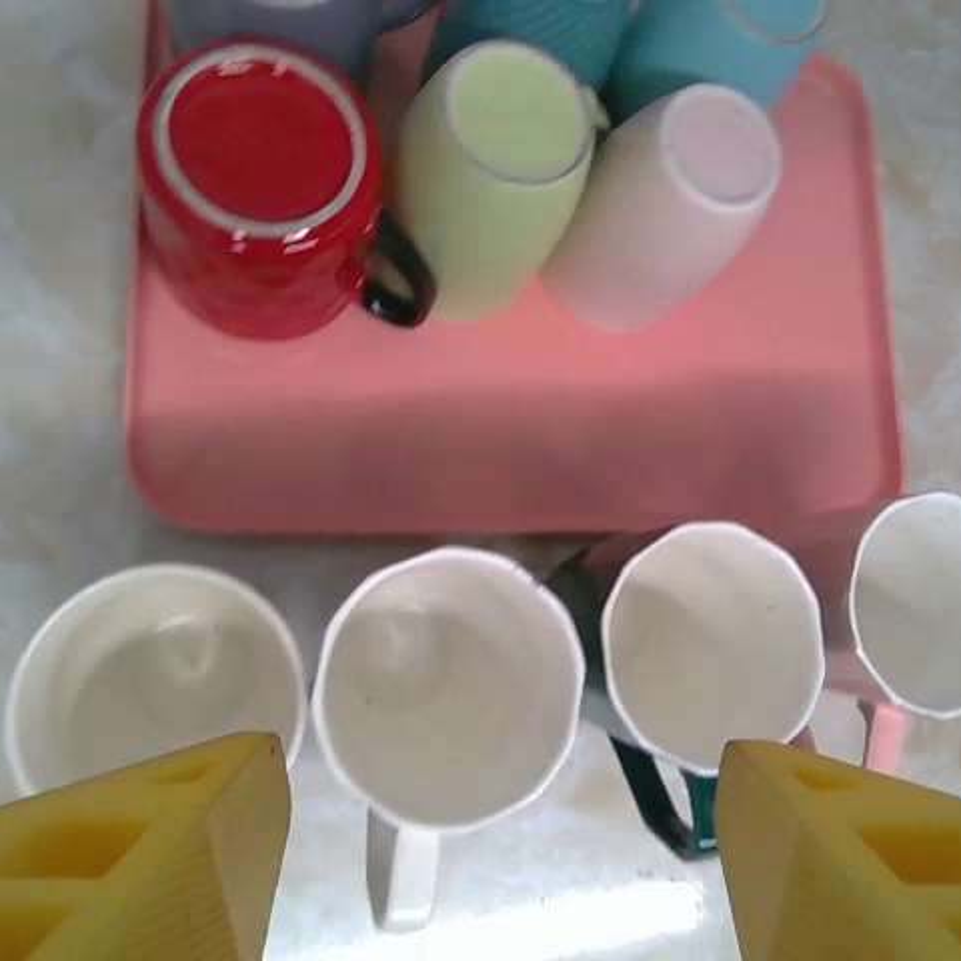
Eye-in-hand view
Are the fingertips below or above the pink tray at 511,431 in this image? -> below
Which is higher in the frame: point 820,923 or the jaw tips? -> the jaw tips
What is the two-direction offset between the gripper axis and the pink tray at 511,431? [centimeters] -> right: 0.4 and down: 6.7
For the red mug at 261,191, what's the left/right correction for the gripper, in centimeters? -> left: 8.2
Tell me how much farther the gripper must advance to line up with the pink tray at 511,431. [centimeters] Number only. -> 27.4
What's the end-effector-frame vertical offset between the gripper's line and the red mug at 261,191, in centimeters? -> up: 4.6
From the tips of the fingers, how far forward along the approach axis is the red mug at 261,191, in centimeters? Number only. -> 21.1
